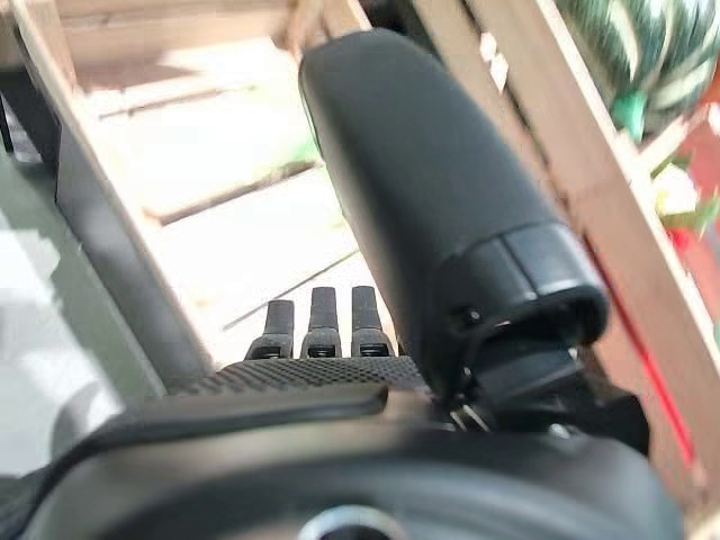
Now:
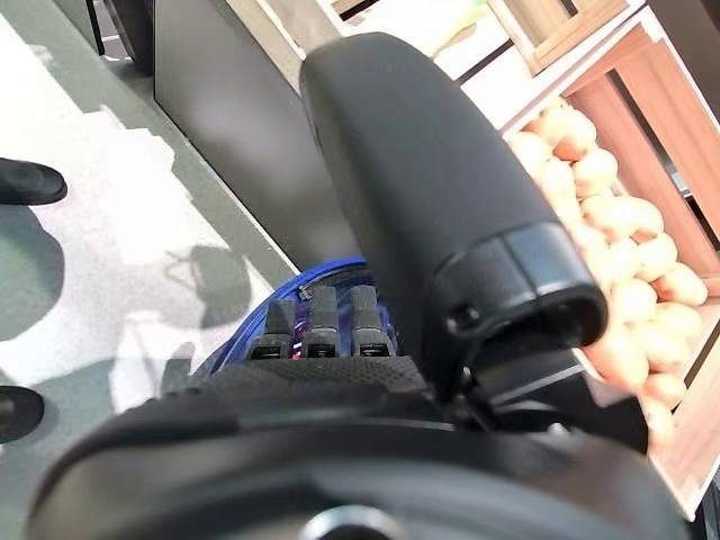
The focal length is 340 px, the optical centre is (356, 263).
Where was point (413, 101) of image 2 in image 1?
moved
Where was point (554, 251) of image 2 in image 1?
on the gripper
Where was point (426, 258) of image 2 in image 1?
on the gripper
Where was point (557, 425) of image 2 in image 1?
on the gripper
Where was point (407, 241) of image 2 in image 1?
on the gripper
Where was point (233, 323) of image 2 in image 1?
hidden
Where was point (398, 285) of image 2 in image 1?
on the gripper
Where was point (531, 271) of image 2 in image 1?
on the gripper
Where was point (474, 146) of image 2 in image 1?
on the gripper
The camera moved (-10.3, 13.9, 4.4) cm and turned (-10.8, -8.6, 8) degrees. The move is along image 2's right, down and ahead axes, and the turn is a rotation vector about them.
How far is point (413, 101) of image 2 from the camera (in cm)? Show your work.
In image 1: it moved, so can't triangulate
Depth: about 7.0 cm
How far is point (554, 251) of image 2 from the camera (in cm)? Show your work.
In image 1: it moves with the camera, so can't triangulate
Depth: about 5.3 cm
